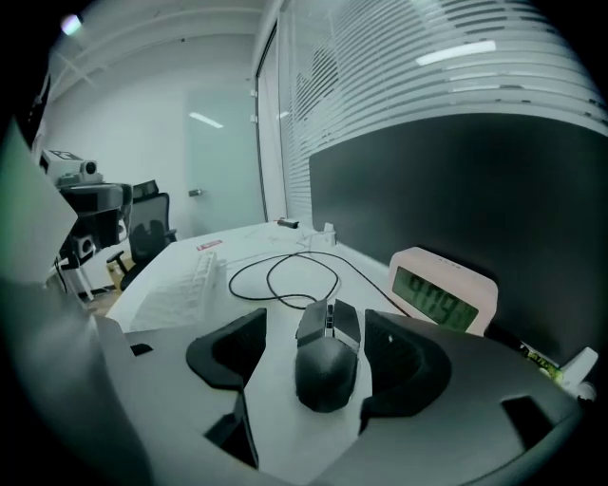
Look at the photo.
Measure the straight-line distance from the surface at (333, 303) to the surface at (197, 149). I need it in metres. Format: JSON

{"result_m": 1.963}

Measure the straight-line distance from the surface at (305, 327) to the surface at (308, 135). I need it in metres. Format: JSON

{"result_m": 0.602}

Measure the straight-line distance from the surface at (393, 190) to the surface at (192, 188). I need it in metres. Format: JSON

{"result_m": 1.933}

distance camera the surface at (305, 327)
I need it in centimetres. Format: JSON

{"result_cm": 12.9}

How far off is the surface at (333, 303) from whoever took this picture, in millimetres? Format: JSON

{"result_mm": 197}

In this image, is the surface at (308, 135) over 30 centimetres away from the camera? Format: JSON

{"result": true}

